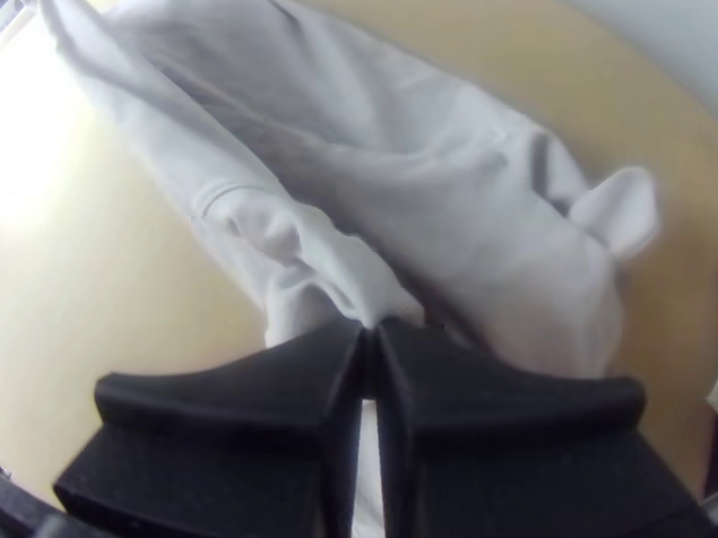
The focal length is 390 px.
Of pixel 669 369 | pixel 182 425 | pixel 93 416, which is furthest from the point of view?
pixel 93 416

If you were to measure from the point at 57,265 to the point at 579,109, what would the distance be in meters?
0.44

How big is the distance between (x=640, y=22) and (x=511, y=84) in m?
0.24

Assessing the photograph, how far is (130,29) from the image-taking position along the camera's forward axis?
298mm

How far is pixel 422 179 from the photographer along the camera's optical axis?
7.49 inches

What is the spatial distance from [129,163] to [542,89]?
13.03 inches

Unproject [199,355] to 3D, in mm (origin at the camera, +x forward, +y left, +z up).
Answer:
(230, 101, -57)

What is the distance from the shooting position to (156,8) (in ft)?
1.02

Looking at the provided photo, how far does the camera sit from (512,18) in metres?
0.26

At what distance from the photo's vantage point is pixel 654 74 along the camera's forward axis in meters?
0.24

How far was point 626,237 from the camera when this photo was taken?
0.15m

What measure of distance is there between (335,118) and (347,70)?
0.154 ft

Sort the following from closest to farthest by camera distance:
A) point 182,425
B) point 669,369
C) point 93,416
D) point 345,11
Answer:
point 182,425, point 669,369, point 93,416, point 345,11

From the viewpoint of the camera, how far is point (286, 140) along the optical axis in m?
0.22

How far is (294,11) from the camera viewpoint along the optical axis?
11.17 inches

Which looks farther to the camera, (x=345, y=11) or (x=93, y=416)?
(x=345, y=11)

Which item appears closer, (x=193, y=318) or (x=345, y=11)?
(x=193, y=318)

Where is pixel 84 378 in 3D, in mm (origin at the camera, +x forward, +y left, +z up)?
(235, 209, -90)

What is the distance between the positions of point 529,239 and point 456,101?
0.11 metres

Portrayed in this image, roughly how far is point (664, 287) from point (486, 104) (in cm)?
17.6

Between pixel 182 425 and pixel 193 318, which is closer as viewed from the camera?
pixel 182 425

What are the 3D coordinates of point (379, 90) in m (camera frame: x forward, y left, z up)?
(0.252, -0.014, 0.124)

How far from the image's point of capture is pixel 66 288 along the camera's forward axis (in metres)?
0.25
